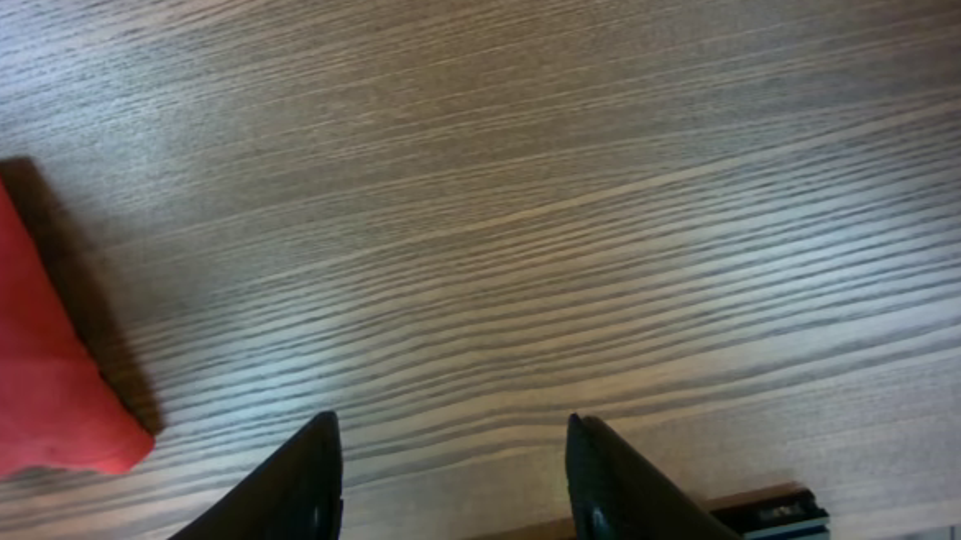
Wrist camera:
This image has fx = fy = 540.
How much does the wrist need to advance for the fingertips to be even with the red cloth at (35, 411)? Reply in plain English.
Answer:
Counting only the direction the gripper points, the red cloth is ahead of the jaw tips by 13.5 centimeters.
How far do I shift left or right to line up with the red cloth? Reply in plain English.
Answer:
The side-to-side move that centers the gripper on the red cloth is 22.0 centimeters to the left.
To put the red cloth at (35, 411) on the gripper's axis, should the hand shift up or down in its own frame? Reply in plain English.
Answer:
For pointing at the red cloth at (35, 411), the required vertical shift in the gripper's frame is down.
